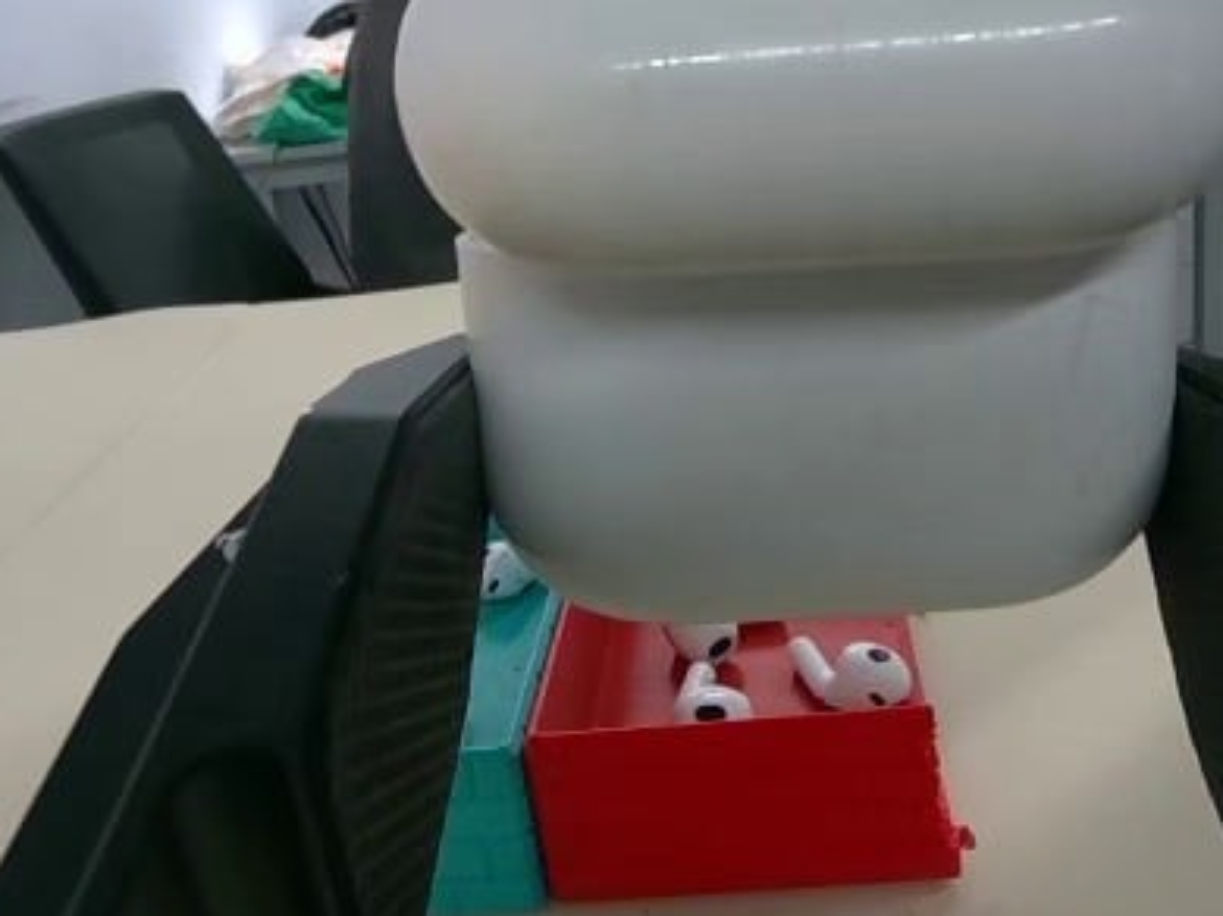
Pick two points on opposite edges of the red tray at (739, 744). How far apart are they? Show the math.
Physical span ≈ 7.5 cm
Edges: (525, 756), (935, 734)
Apparent span = √((935 − 525)² + (756 − 734)²) = 411 px
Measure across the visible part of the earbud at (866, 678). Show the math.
Physical span ≈ 2.6 cm
Edges: (799, 672), (911, 682)
Apparent span = √((911 − 799)² + (682 − 672)²) = 112 px
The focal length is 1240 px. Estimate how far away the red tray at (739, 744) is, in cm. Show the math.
Depth = focal length × physical span / apparent span = 1240 × 7.5 / 411 = 22.6 cm
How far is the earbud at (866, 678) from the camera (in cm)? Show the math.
Depth = focal length × physical span / apparent span = 1240 × 2.6 / 112 = 28.8 cm
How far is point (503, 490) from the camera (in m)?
0.090
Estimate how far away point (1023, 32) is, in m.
0.074
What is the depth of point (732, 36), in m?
0.075
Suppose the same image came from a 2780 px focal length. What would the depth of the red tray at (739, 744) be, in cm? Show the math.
Depth = focal length × physical span / apparent span = 2780 × 7.5 / 411 = 50.7 cm
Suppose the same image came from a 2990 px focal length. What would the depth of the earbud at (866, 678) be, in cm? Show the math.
Depth = focal length × physical span / apparent span = 2990 × 2.6 / 112 = 69.4 cm
